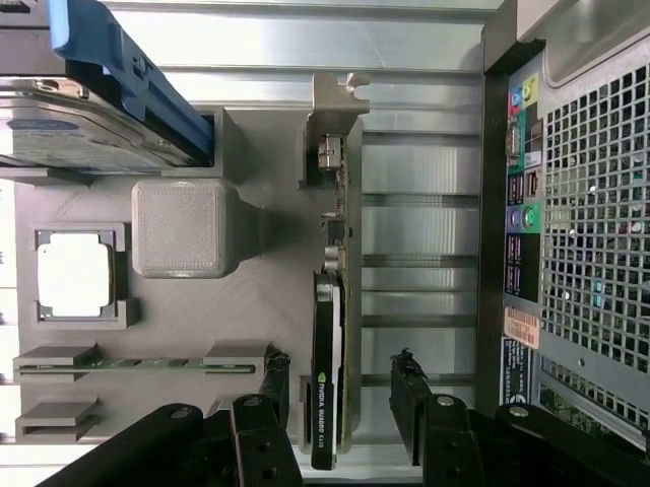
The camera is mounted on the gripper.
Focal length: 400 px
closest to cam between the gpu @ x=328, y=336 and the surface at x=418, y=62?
the gpu @ x=328, y=336
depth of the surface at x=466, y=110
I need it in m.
0.257 m
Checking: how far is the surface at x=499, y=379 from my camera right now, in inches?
9.8 in
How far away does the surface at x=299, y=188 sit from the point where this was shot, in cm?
25.0 cm
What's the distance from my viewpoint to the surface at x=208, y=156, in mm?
211 mm
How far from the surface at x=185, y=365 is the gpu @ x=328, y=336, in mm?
106 mm
